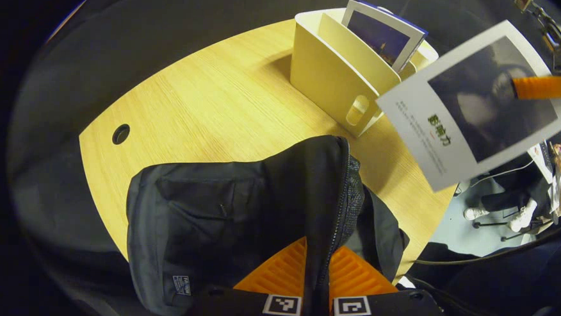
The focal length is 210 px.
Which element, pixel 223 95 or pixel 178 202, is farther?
pixel 223 95

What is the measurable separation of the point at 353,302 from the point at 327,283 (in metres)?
0.024

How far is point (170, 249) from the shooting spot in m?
0.239

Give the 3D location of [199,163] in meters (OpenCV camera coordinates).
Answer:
(-0.130, 0.009, 0.309)

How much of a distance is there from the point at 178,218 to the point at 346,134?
34.2cm

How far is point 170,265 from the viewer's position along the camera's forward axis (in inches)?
8.87

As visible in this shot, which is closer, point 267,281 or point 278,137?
point 267,281

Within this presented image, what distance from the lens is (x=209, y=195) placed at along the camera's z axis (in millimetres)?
285

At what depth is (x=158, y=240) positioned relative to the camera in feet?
0.789

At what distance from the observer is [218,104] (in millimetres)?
407

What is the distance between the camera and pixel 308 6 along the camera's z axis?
20.27 inches

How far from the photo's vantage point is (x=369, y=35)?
0.284m

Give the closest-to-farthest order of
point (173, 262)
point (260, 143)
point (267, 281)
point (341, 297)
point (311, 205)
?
point (341, 297) < point (267, 281) < point (311, 205) < point (173, 262) < point (260, 143)

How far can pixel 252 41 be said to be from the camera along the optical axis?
1.631 ft

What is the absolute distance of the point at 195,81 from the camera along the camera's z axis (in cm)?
43.5

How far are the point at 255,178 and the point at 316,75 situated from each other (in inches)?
9.08

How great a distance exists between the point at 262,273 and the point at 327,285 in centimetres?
3.5

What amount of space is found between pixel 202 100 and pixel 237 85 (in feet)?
0.281

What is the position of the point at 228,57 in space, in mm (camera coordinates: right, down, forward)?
(-147, -295, 467)

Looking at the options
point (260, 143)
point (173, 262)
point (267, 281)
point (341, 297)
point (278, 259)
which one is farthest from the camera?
point (260, 143)

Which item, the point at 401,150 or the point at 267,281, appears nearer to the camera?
the point at 267,281

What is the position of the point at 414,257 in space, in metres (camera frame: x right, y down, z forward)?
(0.241, 0.216, 0.280)

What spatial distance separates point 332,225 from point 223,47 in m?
0.571
